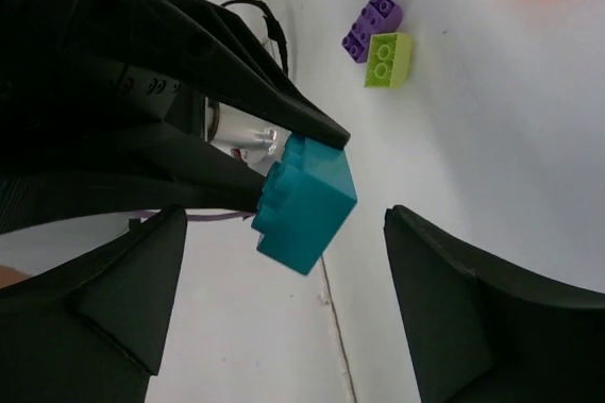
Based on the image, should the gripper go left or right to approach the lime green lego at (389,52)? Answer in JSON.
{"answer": "right"}
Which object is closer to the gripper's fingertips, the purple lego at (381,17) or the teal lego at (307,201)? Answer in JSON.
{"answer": "teal lego"}
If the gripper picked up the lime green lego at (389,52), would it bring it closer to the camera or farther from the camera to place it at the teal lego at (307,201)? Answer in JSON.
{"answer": "closer"}
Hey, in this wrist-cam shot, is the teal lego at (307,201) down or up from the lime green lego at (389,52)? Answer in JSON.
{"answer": "down"}
